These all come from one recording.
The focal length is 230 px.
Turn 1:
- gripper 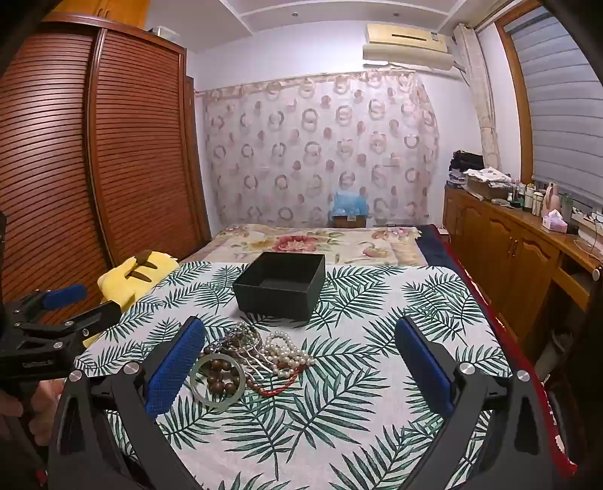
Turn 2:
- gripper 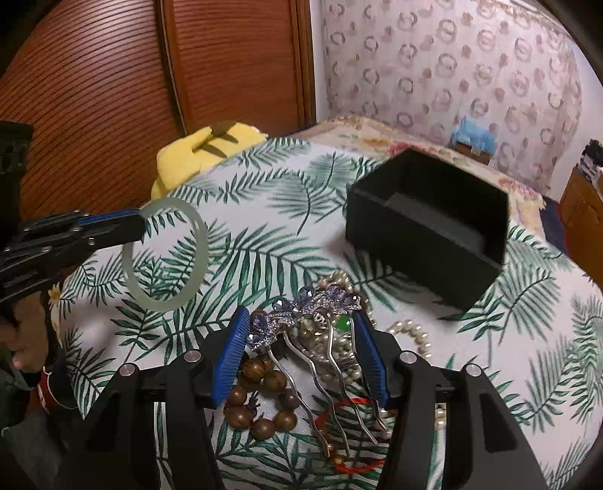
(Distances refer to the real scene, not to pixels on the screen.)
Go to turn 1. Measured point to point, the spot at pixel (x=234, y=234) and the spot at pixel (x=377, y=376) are 1399 millimetres apart.
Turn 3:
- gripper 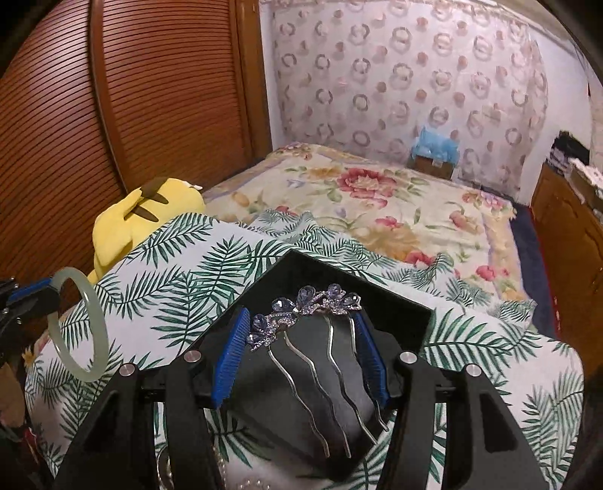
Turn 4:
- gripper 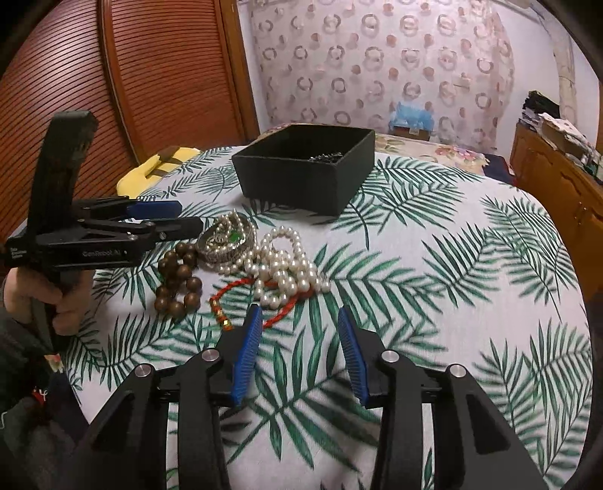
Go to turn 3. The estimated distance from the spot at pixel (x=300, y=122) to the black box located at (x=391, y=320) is 2133 millimetres.
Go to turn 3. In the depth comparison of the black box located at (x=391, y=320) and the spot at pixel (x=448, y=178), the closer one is the black box located at (x=391, y=320).
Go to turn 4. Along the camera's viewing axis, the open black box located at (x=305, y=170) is 200 millimetres out.
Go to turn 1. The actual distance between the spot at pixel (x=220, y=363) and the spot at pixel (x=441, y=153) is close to 2401 millimetres.
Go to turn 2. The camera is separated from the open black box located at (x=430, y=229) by 133 millimetres.
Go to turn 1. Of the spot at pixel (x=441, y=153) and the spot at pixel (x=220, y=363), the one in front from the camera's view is the spot at pixel (x=220, y=363).
